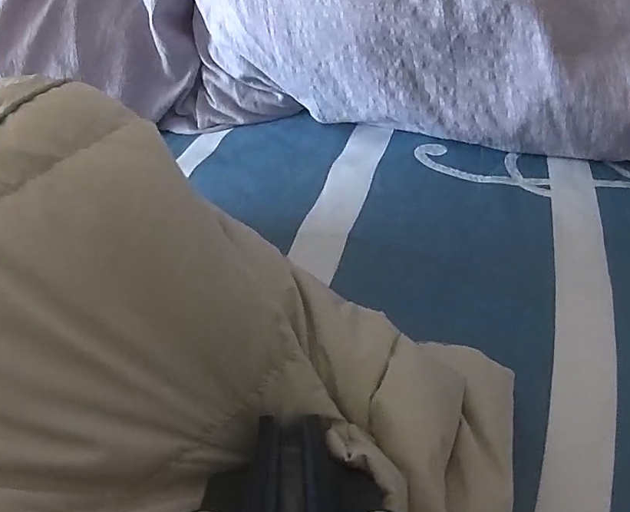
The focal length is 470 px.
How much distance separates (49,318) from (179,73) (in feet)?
1.006

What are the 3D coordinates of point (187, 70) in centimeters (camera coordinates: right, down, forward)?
(-9.9, -15.2, 35.1)

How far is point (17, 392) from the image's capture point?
0.086 metres

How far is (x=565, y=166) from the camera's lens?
0.252 meters

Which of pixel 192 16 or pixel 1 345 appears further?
pixel 192 16

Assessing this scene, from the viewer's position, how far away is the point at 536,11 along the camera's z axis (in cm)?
20.0

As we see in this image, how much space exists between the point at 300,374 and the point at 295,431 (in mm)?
16

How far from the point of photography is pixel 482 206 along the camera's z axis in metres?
0.239

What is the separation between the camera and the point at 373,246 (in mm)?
232

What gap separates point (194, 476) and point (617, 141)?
10.48 inches

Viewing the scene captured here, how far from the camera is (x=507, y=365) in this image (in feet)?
0.554

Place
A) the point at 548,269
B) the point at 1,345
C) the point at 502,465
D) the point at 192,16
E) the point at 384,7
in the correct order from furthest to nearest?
the point at 192,16 > the point at 384,7 > the point at 548,269 > the point at 502,465 > the point at 1,345

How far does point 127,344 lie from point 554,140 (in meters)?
0.248

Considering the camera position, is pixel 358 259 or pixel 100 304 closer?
pixel 100 304

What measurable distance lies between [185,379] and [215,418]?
0.012 metres

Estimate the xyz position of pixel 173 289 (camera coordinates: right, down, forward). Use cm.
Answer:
(-3.4, 0.8, 11.2)

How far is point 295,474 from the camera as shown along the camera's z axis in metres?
0.095

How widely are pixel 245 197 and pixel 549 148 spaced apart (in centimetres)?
18.6

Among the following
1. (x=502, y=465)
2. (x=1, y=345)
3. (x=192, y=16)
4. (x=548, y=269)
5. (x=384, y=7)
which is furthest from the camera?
(x=192, y=16)

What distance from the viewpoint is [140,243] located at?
113 millimetres

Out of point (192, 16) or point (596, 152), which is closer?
point (596, 152)

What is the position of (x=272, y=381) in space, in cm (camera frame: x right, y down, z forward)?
(-1.1, 3.2, 11.6)

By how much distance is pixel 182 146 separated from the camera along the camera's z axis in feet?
1.190
